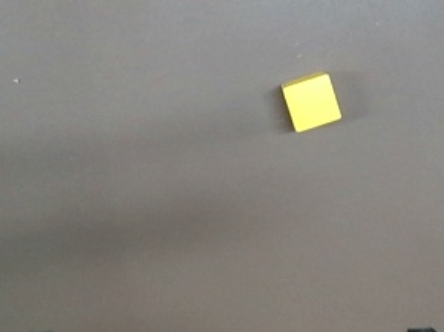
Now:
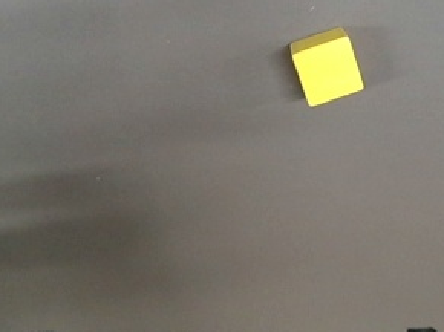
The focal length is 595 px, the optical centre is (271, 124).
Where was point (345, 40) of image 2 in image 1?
[325, 78]
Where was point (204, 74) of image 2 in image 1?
[209, 108]
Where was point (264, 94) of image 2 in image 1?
[258, 126]
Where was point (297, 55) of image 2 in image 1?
[286, 90]
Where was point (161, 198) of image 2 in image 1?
[167, 218]
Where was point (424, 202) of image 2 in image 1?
[396, 226]
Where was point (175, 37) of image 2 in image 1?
[186, 77]
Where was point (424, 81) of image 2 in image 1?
[393, 118]
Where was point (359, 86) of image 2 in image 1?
[337, 116]
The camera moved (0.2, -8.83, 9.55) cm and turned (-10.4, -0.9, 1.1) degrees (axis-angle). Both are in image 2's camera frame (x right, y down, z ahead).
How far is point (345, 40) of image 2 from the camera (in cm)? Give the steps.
In image 1: (325, 78)
Lens distortion: small
Without the rotation = (325, 78) rotated by (10.4, 0.9, -1.1) degrees = (334, -35)
Disparity in y = -35 - 40 = -75 px
Pixels from centre = -35 - 124 = -159 px
Depth = (focal length * move down - pixels from centre * move ahead) / disparity = (595 * (-8.83) - (-159) * 9.55) / (-75) = (-5253.85 - (-1518.45)) / (-75) = -3735.4 / (-75) = 49.8 cm
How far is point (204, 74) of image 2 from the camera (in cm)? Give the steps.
In image 1: (209, 108)
Lens distortion: small
Without the rotation = (209, 108) rotated by (10.4, 0.9, -1.1) degrees = (216, -1)
Disparity in y = -1 - 74 = -75 px
Pixels from centre = -1 - 124 = -125 px
Depth = (focal length * move down - pixels from centre * move ahead) / disparity = (595 * (-8.83) - (-125) * 9.55) / (-75) = (-5253.85 - (-1193.75)) / (-75) = -4060.1 / (-75) = 54.1 cm
